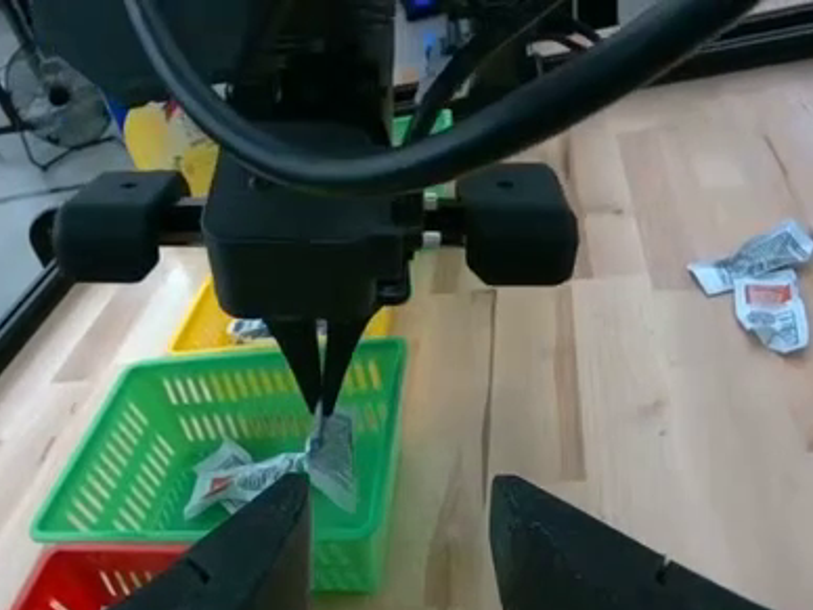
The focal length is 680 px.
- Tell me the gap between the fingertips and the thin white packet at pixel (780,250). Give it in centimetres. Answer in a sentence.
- The straight-line distance between the gripper tips and the thin white packet at pixel (780,250) is 36.5 cm.
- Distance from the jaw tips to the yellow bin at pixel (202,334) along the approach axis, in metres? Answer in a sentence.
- The along-axis distance from the fingertips to the yellow bin at pixel (202,334) works out to 0.288 m.
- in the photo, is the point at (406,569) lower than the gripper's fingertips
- Yes.
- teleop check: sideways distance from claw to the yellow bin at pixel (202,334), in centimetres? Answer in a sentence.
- The lateral move that lines the hand up with the yellow bin at pixel (202,334) is 9.3 cm to the left.
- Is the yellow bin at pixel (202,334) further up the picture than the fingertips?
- Yes.
